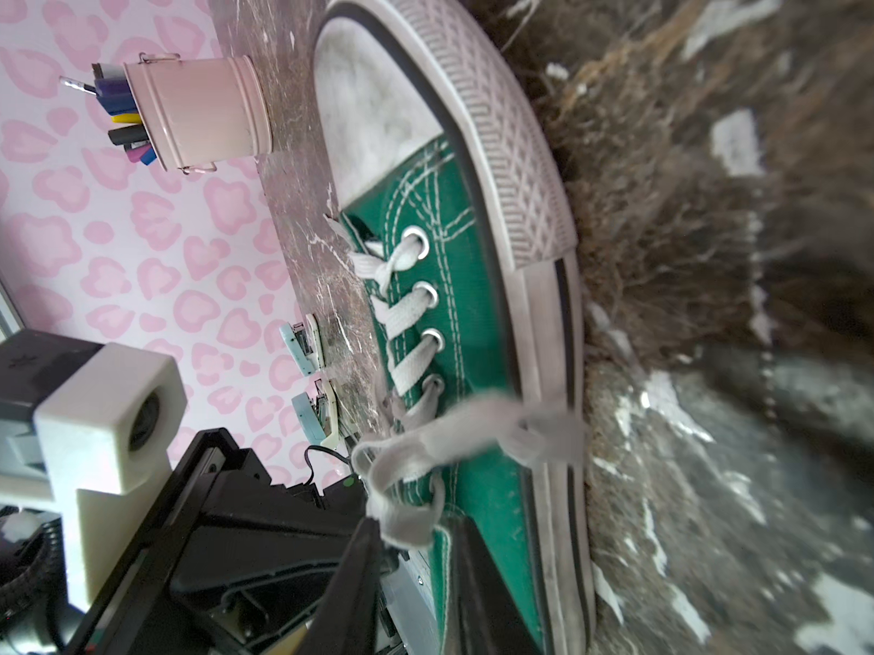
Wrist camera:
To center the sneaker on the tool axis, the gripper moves 1.2 centimeters to the right and 7.0 centimeters up.
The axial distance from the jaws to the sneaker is 4.0 centimeters.
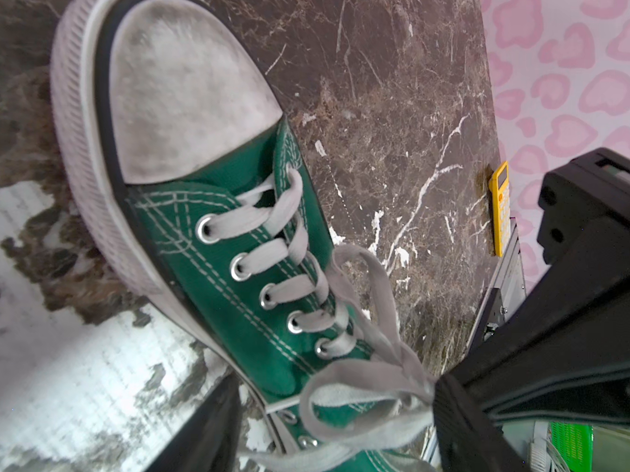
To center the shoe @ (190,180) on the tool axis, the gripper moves 4.4 centimeters to the left and 5.2 centimeters up.
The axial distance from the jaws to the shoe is 3.3 centimeters.
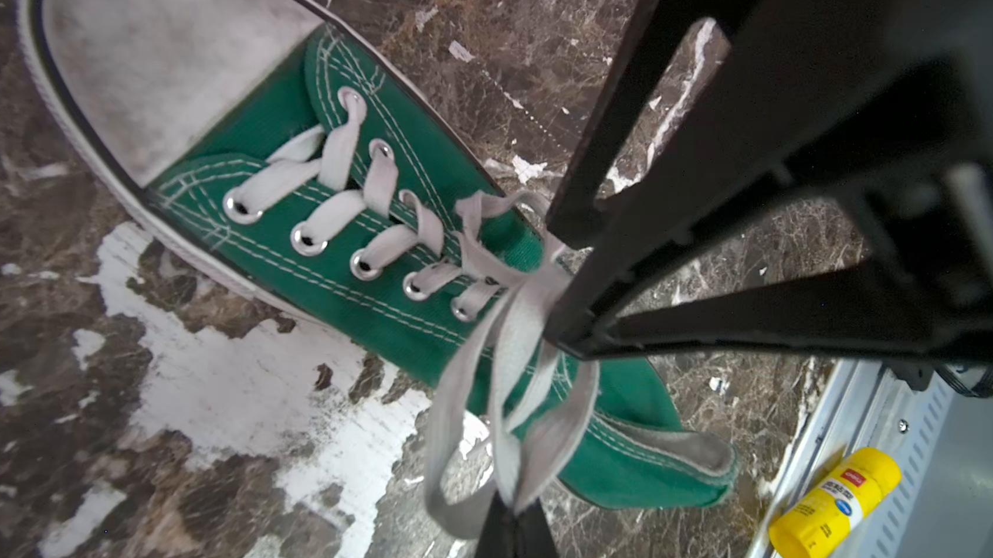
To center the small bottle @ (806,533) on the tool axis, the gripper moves 17.2 centimeters to the right and 13.3 centimeters down.
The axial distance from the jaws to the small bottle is 7.9 centimeters.
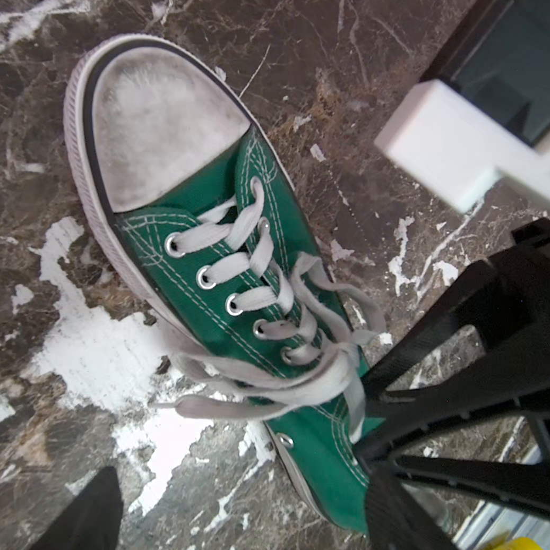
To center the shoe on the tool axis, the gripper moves 1.6 centimeters to the left and 4.6 centimeters up.
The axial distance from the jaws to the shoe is 7.7 centimeters.
